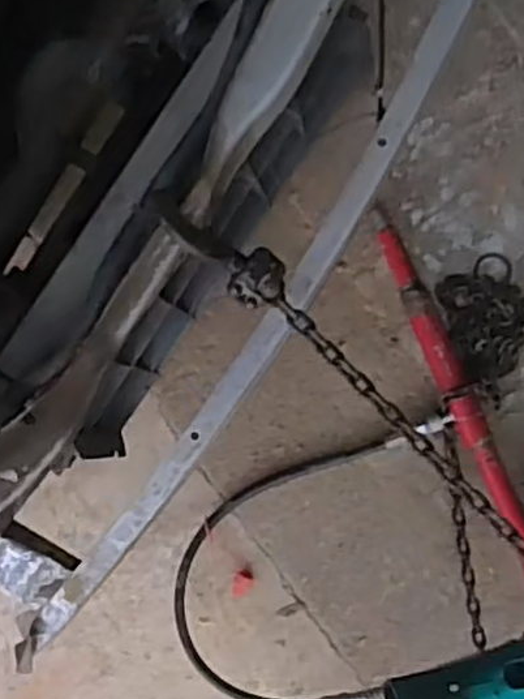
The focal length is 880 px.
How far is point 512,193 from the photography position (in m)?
1.22

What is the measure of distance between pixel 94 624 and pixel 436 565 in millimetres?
489

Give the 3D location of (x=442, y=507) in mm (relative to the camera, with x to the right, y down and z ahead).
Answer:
(243, 213, 1167)

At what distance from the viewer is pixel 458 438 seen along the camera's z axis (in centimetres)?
115.6

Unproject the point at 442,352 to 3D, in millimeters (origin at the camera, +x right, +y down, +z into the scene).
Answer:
(240, 5, 1173)

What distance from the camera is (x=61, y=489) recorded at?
1.25 metres

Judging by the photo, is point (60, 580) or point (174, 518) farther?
point (174, 518)

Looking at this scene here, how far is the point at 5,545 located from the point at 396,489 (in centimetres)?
51.6

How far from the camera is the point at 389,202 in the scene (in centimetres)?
122.3

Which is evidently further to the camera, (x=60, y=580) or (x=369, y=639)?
(x=369, y=639)

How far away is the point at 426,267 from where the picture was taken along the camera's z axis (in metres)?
1.21

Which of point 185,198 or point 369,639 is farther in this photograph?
point 369,639

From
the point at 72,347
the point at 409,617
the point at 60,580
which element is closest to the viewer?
the point at 72,347

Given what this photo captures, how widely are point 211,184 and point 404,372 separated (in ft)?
1.72

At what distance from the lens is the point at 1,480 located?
2.502 ft

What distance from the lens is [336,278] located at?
3.971ft

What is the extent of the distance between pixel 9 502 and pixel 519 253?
2.495 ft

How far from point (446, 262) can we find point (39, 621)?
0.69 m

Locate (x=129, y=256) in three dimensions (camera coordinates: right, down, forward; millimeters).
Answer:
(-110, -77, 751)

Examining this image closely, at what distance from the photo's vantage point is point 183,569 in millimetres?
1175

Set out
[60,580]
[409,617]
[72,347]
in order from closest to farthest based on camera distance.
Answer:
[72,347] → [60,580] → [409,617]

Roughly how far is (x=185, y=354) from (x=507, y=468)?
1.511 ft

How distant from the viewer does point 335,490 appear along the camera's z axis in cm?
117.9
